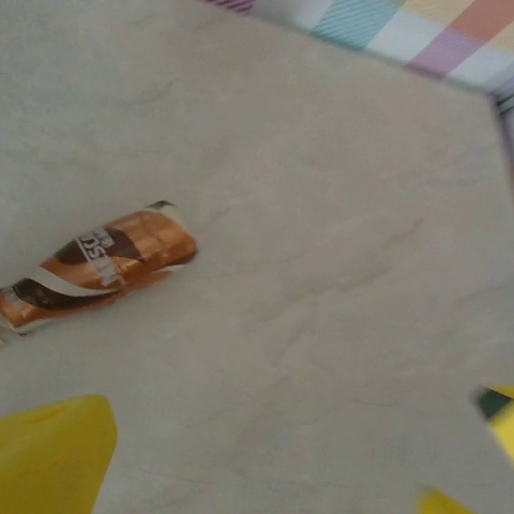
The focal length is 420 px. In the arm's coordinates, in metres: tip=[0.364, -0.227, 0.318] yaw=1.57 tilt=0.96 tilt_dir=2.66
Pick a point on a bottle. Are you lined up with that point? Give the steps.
Bottle: pixel (96, 268)
Going straight down, the gripper lands at: (113, 417)
Error right in the picture ~ -0.034 m
Error up in the picture ~ 0.098 m
Picture right, in the arm's axes = (cos(yaw), sin(yaw)) = (cos(1.57), sin(1.57)) = (0.001, 1.000)
Picture up, in the arm's axes = (-sin(yaw), cos(yaw)) = (-1.000, 0.001)
Move = error right * picture right + error up * picture up = -0.034 * (0.001, 1.000) + 0.098 * (-1.000, 0.001) = (-0.098, -0.034) m
Goal = tip + move = (0.364, -0.227) + (-0.098, -0.034) = (0.266, -0.261) m
Length of the move = sqrt((-0.098)**2 + (-0.034)**2) = 0.104 m
Lined up (within 0.02 m)? 0.104 >= 0.02, so no
